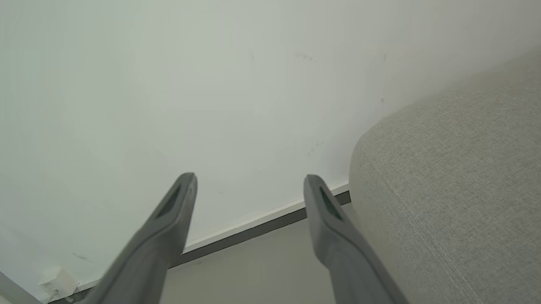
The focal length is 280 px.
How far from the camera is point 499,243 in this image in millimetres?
213

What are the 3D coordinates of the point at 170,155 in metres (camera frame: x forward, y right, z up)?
(0.704, -0.265, -0.009)

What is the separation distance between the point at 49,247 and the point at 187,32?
83.4cm

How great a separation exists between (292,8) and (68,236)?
0.926 m

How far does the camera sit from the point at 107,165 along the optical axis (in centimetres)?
70.6

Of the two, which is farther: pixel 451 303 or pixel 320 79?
pixel 320 79

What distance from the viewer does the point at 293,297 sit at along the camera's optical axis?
62.6 cm

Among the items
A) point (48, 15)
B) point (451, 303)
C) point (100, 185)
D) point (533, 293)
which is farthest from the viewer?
point (100, 185)

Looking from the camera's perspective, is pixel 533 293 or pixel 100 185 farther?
pixel 100 185

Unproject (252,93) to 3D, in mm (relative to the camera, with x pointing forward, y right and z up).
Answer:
(646, -43, 137)

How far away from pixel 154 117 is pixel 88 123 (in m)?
0.168

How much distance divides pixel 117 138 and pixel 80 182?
0.633 feet

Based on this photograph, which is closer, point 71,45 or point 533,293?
point 533,293

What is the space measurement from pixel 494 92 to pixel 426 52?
334 mm

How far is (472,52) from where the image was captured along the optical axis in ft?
2.089

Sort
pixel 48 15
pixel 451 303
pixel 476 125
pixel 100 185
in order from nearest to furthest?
pixel 451 303
pixel 476 125
pixel 48 15
pixel 100 185

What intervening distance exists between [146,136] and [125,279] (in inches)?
26.71

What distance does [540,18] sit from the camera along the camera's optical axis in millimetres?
609

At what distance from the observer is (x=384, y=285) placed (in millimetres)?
67

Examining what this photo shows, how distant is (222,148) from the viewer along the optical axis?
2.316ft

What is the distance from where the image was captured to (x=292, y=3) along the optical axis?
568mm

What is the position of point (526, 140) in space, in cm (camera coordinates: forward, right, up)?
(26.1, 24.1, 1.1)

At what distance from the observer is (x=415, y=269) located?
26.8cm
